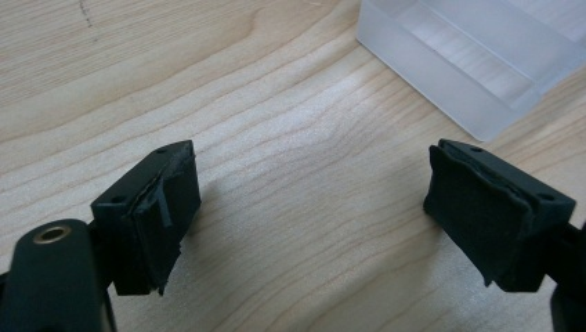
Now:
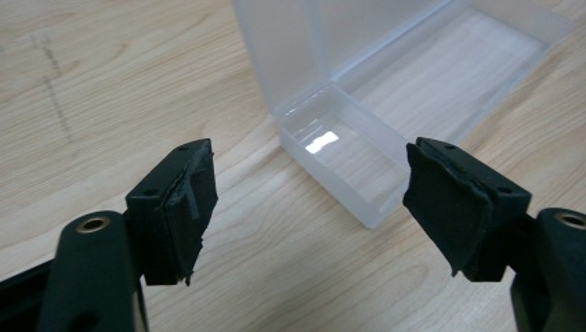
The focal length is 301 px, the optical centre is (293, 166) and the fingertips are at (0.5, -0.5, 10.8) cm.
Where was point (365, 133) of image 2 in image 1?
[467, 30]
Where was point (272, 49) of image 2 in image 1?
out of view
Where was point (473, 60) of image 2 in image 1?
out of view
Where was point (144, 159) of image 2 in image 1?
[180, 49]
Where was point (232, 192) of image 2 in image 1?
[296, 90]
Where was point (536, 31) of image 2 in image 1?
out of view
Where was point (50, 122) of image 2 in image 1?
[65, 2]
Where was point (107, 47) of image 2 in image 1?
out of view
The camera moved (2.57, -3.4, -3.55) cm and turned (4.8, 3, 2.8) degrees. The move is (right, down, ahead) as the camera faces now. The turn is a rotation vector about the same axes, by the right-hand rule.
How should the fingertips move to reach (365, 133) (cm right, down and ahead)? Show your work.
Same point in image 1: (467, 30)
Lens distortion: small
Without the rotation = (467, 30) rotated by (-4.8, -3, -2.8) degrees = (435, 55)
Disparity in y = 55 - 133 = -78 px
Pixels from centre = 55 - 166 = -111 px
Depth = (focal length * move down - pixels from centre * move ahead) / disparity = (301 * (-3.4) - (-111) * (-3.55)) / (-78) = (-1023.4 - 394.05) / (-78) = -1417.45 / (-78) = 18.2 cm
Right of the camera = (x - centre x) * depth / focal length = (365 - 293) * 18.2 / 301 = 4.4 cm
Down from the camera = (y - centre y) * depth / focal length = (133 - 166) * 18.2 / 301 = -2.0 cm
From the fingertips = (right, down, depth) - fingertips = (4.4, -2.0, 18.2) - (0.5, -0.5, 10.8) = (3.9, -1.5, 7.4) cm
Would closing now pinch that exact spot? no
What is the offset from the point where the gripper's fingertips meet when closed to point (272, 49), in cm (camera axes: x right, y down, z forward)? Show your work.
Same point in image 1: out of view, so can't triangulate
Depth ≈ 20.3 cm
Right of the camera = (x - centre x) * depth / focal length = (272 - 293) * 20.3 / 301 = -1.4 cm
Down from the camera = (y - centre y) * depth / focal length = (49 - 166) * 20.3 / 301 = -7.9 cm
From the fingertips = (right, down, depth) - fingertips = (-1.4, -7.9, 20.3) - (0.5, -0.5, 10.8) = (-1.9, -7.4, 9.5) cm
Would closing now pinch that exact spot? no
